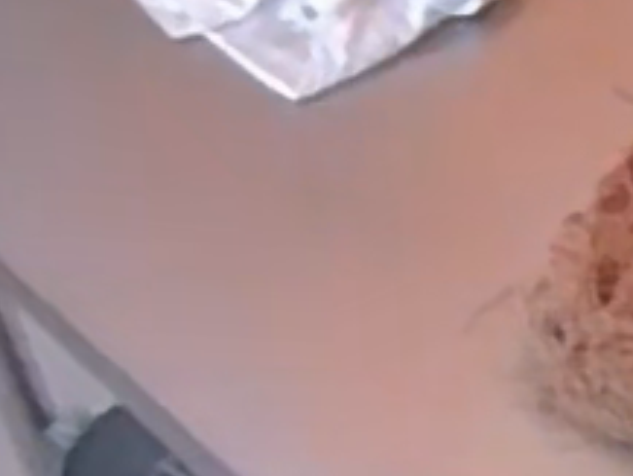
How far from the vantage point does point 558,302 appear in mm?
782

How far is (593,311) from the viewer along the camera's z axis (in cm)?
75.8

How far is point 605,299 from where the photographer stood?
0.77 m

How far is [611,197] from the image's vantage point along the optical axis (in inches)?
33.42

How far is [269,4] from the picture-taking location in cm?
99.1

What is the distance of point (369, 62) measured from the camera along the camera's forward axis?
38.08 inches

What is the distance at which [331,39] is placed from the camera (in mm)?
955

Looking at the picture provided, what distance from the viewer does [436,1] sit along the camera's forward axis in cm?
96.1

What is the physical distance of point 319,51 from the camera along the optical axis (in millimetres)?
950
